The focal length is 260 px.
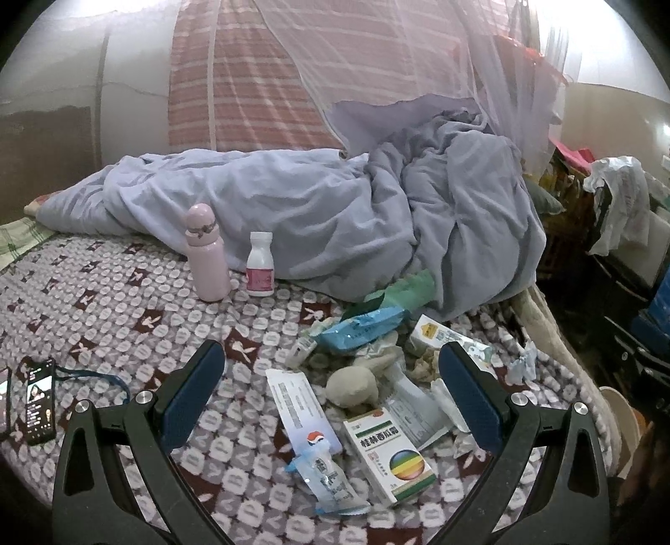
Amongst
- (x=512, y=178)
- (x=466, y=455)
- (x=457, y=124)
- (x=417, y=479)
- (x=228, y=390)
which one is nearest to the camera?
(x=417, y=479)

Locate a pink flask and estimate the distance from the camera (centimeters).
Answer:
(205, 252), 37.3 centimeters

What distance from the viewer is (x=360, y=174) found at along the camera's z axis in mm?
449

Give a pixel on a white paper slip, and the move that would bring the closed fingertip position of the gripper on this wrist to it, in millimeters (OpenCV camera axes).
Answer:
[300, 407], offset (-33, 107, 117)

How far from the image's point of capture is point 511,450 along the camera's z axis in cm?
4.3

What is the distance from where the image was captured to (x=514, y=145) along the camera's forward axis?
366 mm

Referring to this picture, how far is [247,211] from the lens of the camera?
452mm

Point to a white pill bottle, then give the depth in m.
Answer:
(260, 264), 0.425 m

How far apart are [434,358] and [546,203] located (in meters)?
0.441

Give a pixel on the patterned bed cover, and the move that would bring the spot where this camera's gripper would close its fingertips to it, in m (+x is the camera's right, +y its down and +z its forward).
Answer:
[126, 302], offset (-0.392, 0.020, 0.246)

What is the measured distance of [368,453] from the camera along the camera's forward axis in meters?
0.196

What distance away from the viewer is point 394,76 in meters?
0.372

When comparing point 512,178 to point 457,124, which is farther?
point 457,124

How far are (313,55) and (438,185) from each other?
0.979 ft

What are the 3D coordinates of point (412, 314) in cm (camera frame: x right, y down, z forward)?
(11.6, 5.7, 35.4)

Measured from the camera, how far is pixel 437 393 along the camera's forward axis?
0.748ft

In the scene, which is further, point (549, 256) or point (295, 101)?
point (295, 101)

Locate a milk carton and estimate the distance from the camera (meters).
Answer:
[444, 336], 0.314 meters

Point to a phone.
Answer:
(40, 398)

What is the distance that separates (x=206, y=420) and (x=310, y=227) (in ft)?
1.031

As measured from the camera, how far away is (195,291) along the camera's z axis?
43.4 cm

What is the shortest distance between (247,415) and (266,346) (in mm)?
119

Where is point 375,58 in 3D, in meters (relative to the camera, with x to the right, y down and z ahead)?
(0.079, -0.383, 0.335)
